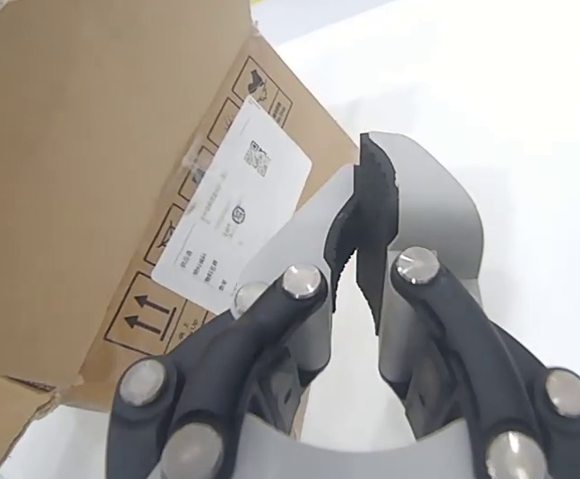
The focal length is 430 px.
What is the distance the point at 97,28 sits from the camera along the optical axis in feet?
0.529

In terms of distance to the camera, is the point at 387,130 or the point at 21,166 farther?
the point at 387,130

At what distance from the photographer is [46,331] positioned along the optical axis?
0.177 metres

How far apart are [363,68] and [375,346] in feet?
0.992

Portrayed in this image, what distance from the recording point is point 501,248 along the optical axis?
0.256 m

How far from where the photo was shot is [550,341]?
21.2 centimetres

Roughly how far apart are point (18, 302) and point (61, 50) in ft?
0.286

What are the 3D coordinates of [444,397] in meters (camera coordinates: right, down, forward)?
(0.027, 0.028, 0.078)

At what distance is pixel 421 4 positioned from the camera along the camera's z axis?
438 millimetres

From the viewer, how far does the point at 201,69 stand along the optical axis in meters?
0.224

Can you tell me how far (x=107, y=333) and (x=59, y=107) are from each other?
0.096 meters

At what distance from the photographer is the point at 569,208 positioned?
237mm

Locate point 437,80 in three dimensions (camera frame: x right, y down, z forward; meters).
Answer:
(0.132, -0.146, 0.365)

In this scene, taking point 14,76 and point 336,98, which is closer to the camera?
point 14,76

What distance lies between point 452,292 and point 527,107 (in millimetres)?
278

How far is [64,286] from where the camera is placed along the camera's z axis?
0.592 ft

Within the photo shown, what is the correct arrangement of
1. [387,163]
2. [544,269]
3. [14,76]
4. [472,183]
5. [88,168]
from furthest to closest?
[472,183]
[544,269]
[88,168]
[14,76]
[387,163]

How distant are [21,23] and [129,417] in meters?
0.126

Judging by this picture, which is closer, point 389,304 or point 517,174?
point 389,304

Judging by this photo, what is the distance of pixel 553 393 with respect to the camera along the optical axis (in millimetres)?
66

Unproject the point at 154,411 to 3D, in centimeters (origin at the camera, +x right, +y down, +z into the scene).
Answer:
(-2.1, 2.6, 7.5)

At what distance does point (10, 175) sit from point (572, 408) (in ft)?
0.542

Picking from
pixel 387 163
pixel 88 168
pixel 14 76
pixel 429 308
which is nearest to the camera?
pixel 429 308
